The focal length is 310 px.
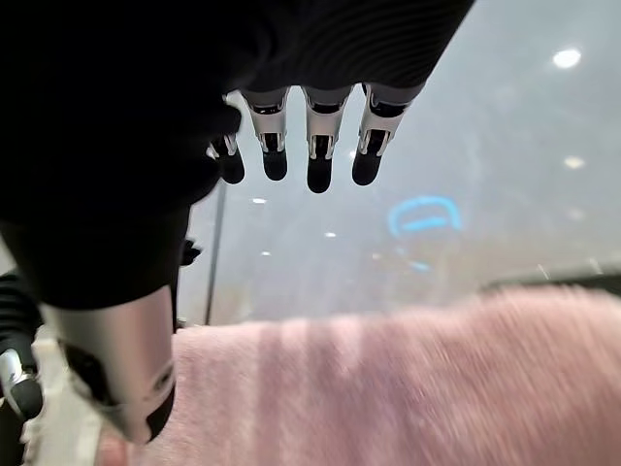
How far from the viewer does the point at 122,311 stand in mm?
62

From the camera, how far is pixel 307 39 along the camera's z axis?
7.2cm

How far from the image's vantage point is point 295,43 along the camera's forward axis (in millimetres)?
69

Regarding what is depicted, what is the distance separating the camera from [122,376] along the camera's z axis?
6.7 cm

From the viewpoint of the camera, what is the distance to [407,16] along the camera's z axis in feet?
0.234

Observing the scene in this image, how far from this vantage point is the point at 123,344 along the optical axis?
65 mm

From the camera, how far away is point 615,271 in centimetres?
15.5

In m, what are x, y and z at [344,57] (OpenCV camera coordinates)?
(0.013, -0.049, 0.080)

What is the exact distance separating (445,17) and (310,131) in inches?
3.50

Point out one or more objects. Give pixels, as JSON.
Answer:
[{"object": "towel", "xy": [408, 388]}]

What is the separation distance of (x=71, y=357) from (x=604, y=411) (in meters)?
0.193

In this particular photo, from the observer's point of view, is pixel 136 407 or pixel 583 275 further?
pixel 583 275

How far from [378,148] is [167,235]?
0.128 metres

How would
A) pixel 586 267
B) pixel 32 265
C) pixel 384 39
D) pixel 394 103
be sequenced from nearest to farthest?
pixel 32 265, pixel 384 39, pixel 394 103, pixel 586 267

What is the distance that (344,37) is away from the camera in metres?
0.075

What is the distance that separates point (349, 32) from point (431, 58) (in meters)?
0.029

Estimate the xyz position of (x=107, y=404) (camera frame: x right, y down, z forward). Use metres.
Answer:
(-0.042, 0.035, 0.069)

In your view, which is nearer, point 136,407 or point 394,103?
point 136,407
